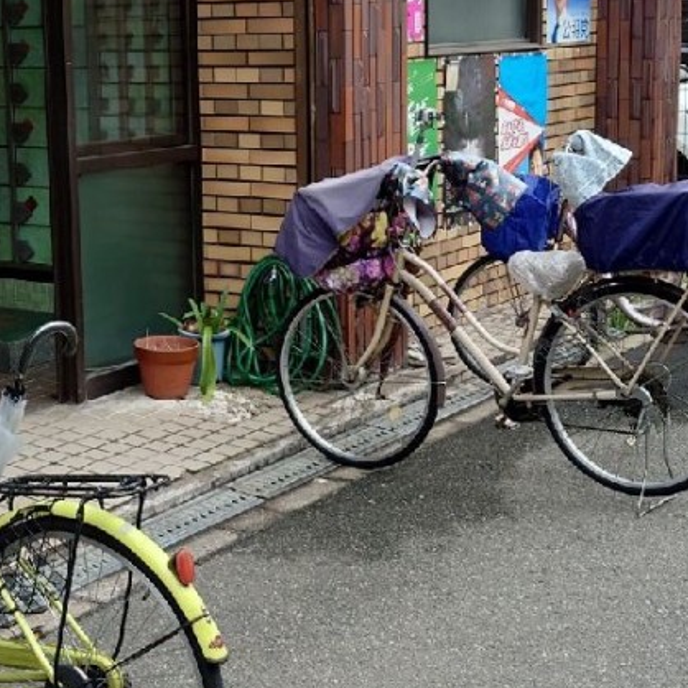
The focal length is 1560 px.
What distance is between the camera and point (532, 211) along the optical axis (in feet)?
20.5

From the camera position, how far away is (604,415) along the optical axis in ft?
20.2

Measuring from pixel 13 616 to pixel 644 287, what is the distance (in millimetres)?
3260

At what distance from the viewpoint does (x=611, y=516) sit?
5845mm

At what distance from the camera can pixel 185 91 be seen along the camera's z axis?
7.55 meters

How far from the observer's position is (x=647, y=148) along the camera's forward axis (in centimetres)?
1001

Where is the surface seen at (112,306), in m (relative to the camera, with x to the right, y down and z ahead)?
(-1.09, -0.17, 7.30)

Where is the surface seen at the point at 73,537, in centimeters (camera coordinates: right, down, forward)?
(-57, 41, 328)

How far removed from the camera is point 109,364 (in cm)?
734

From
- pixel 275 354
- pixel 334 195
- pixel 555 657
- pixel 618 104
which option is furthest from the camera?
pixel 618 104

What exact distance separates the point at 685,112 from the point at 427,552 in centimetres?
764

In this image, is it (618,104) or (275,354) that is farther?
(618,104)

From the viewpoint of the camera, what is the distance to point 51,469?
596 centimetres

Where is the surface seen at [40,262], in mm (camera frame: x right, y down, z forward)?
(-1543, -413, 7820)

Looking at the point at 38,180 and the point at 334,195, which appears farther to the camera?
the point at 38,180

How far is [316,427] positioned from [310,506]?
0.63m

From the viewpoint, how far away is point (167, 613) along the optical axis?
11.0ft

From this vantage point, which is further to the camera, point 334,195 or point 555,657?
point 334,195

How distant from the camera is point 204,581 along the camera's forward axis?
17.0 feet

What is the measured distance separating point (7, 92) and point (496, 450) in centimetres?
307

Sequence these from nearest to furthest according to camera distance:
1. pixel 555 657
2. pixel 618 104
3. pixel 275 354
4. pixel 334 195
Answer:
pixel 555 657
pixel 334 195
pixel 275 354
pixel 618 104

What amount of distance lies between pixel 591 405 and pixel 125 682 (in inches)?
123

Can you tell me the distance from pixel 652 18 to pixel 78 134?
14.3ft
